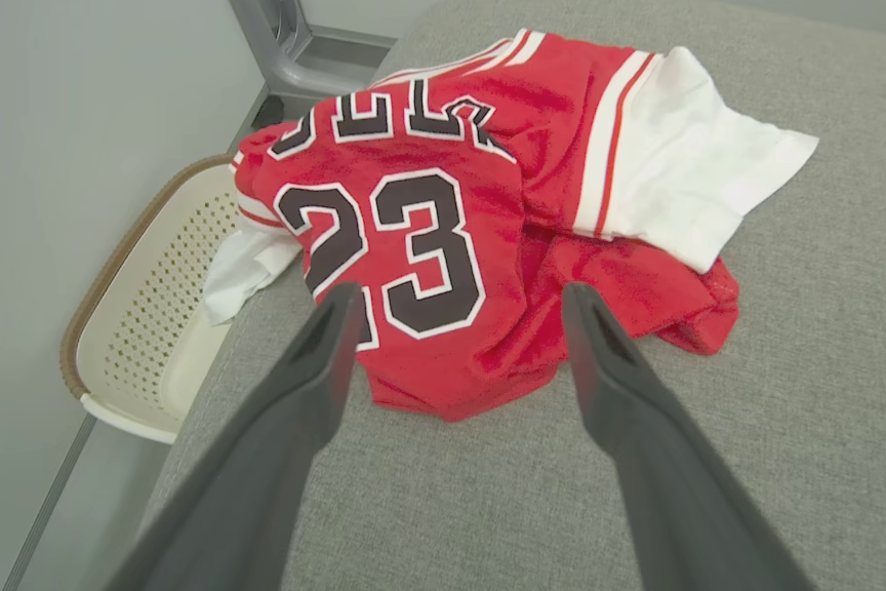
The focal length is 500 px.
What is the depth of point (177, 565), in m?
0.055
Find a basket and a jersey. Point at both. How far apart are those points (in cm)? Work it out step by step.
Basket: pixel (142, 347), depth ≈ 54.3 cm
Jersey: pixel (505, 112), depth ≈ 24.3 cm
Difference in the image plane ≈ 39.4 cm
Depth difference = 54.3 − 24.3 = 30.0 cm
Total distance = √(difference in the image plane² + depth difference²) = √(39.4² + 30.0²) = 49.5 cm
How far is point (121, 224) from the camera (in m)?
0.521
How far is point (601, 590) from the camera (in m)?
0.182
